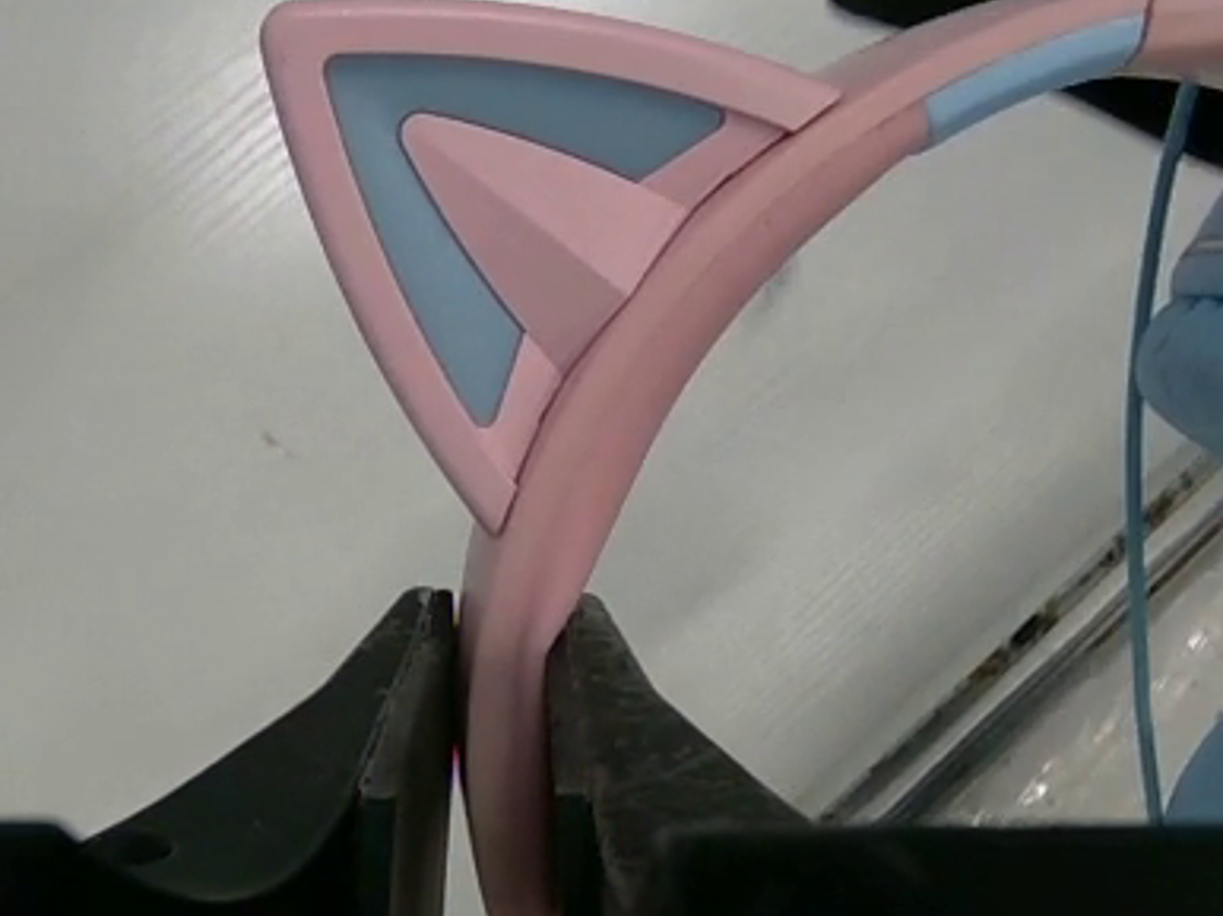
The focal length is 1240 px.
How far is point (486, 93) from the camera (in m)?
0.104
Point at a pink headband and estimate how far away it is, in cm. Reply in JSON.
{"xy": [616, 270], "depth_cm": 10.9}
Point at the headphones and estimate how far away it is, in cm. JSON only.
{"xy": [552, 198], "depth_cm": 10.7}
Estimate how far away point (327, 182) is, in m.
0.105
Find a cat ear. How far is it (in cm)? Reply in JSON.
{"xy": [502, 160], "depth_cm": 10.6}
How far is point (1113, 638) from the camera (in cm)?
40.3
